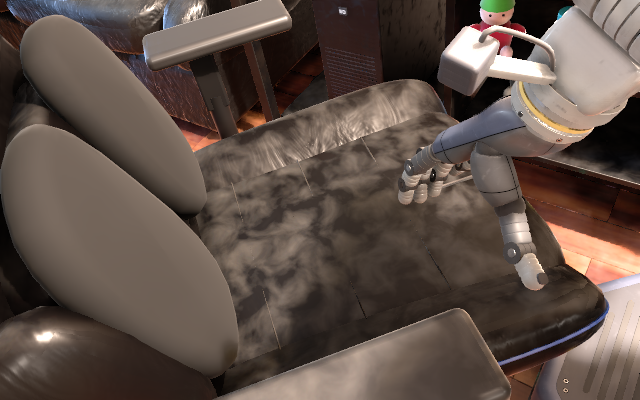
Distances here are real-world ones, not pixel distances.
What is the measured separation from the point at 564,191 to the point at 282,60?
99.6 centimetres

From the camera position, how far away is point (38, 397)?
398 millimetres

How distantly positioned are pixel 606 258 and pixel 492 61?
1.15m

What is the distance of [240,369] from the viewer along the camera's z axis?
0.67 m

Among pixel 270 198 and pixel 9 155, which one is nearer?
pixel 9 155

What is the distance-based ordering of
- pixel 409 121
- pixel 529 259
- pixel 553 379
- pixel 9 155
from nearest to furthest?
1. pixel 529 259
2. pixel 9 155
3. pixel 553 379
4. pixel 409 121

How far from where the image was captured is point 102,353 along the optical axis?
0.42 metres

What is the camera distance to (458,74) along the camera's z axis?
0.908 feet

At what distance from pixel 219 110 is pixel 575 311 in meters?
0.67

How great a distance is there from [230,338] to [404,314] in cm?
22.8

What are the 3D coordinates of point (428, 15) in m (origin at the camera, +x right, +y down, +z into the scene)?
(0.299, -0.508, 1.453)

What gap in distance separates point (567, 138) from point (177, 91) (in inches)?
58.44

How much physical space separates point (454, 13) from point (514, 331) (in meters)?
0.68

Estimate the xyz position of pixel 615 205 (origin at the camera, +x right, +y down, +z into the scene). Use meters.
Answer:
(0.753, 0.014, 1.345)

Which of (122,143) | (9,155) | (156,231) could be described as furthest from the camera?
(122,143)

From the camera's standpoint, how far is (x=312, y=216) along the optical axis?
825 millimetres

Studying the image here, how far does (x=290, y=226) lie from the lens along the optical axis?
819mm

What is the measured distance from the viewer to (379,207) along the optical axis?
81.7 centimetres

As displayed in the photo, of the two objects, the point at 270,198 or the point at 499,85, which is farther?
the point at 499,85

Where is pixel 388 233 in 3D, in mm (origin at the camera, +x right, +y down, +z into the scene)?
(101, 50, 781)

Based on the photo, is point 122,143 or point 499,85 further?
point 499,85

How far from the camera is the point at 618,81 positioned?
29.8 centimetres

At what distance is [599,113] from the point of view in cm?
31.6
